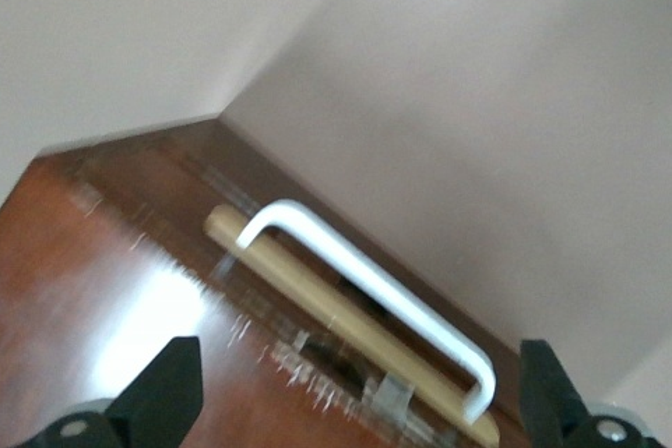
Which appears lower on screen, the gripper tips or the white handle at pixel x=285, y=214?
the gripper tips
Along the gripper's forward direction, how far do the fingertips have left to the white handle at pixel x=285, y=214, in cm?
~12.5 centimetres
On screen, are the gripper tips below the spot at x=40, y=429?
no
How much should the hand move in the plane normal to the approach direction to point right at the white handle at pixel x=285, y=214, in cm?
left: 4.7 centimetres; up: 2.5 centimetres
